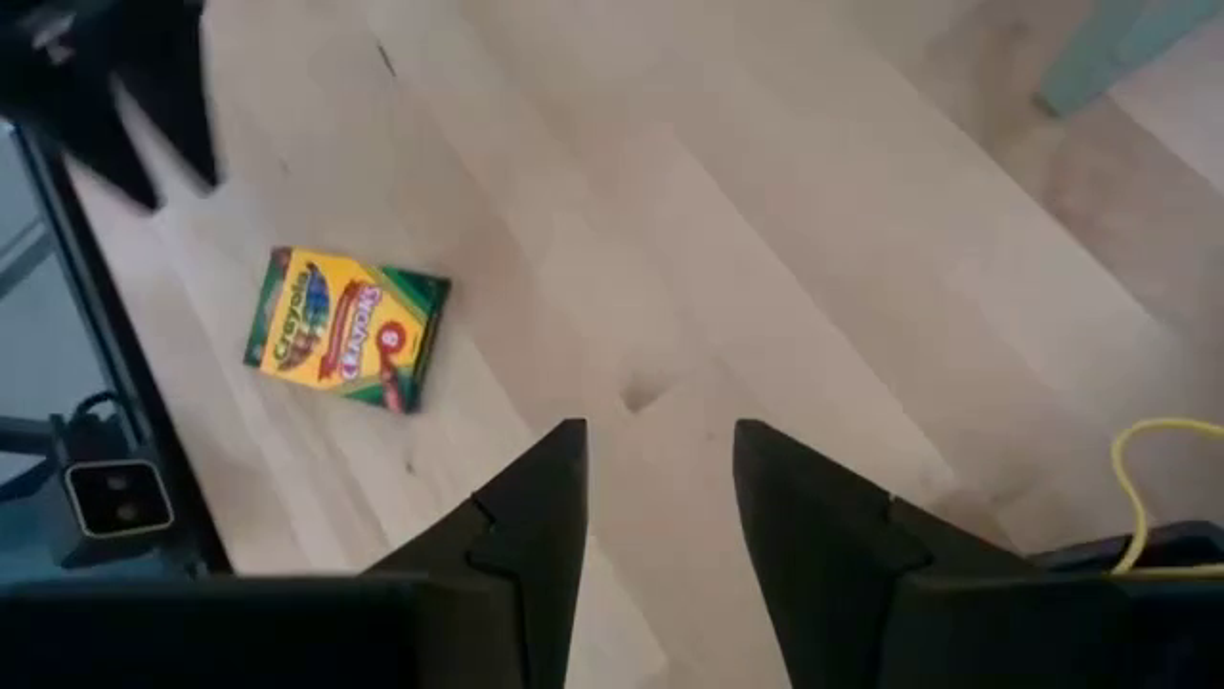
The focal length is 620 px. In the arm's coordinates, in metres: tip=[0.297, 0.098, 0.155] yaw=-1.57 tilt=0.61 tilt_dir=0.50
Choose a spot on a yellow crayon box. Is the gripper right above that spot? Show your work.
Yellow crayon box: pixel (347, 316)
Spot straight below the gripper: (758, 445)
Error right in the picture ≈ -0.209 m
Error up in the picture ≈ 0.066 m
Picture right, in the arm's axes = (cos(yaw), sin(yaw)) = (cos(-1.57), sin(-1.57)) = (0.001, -1.000)
Picture up, in the arm's axes = (-sin(yaw), cos(yaw)) = (1.000, 0.001)
Move = error right × picture right + error up × picture up = -0.209 × (0.001, -1.000) + 0.066 × (1.000, 0.001) = (0.066, 0.209) m
Goal = tip + move = (0.297, 0.098) + (0.066, 0.209) = (0.363, 0.307) m
Distance to move = √(0.066² + 0.209²) = 0.219 m
Lined up (within 0.02 m)? 0.219 ≥ 0.02, so no
